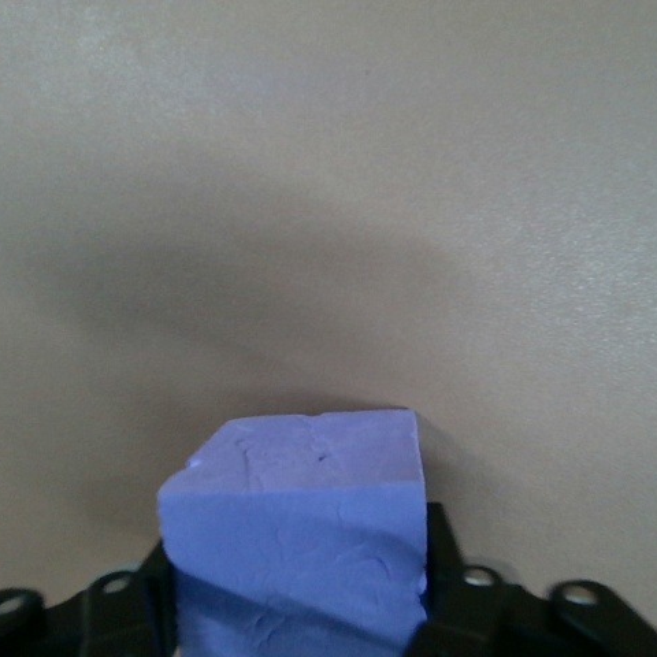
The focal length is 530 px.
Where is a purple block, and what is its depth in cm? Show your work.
Pixel: (293, 519)
Endpoints: (162, 533), (424, 533)
Size in pixels = 424 - 162 = 262 px
True size ≈ 5.8 cm
Distance = focal length * true size / size in pixels = 530 * 5.8 / 262 = 11.7 cm
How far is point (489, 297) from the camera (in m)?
0.16
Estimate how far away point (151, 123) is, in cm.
16.1
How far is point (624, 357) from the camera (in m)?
0.16
